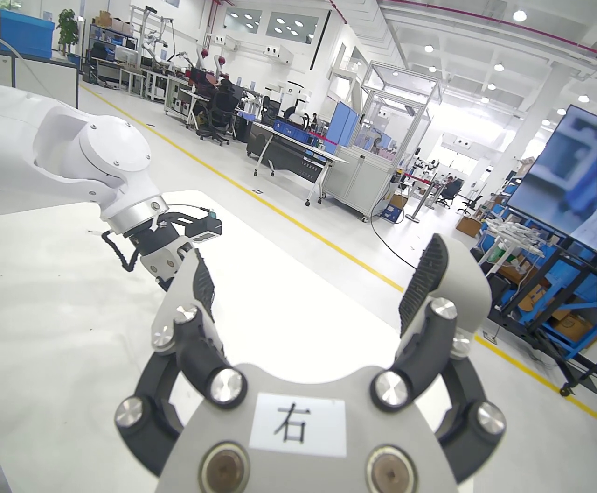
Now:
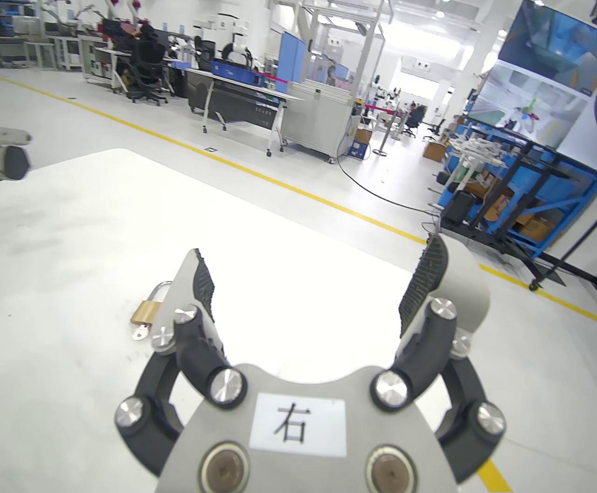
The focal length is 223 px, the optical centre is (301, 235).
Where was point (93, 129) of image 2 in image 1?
[161, 155]
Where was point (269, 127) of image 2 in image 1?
[313, 180]
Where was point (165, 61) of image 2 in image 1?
[235, 111]
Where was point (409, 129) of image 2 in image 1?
[444, 199]
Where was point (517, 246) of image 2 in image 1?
[550, 343]
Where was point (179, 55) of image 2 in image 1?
[246, 106]
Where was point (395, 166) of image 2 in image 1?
[427, 234]
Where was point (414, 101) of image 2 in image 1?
[451, 174]
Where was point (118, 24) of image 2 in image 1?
[203, 74]
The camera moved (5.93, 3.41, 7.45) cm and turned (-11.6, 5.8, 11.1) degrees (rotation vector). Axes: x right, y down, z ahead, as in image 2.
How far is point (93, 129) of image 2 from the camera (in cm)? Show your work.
In image 1: (161, 155)
Lens distortion: too large to triangulate
Depth by eye ≈ 253.3 cm
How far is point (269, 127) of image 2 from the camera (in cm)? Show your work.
In image 1: (313, 180)
Lens distortion: small
Without the rotation = (313, 180) rotated by (11.6, -5.8, -11.1) degrees = (274, 130)
Parallax in x = 274 − 269 = 5 px, too small to triangulate
Depth by eye ≈ 306.7 cm
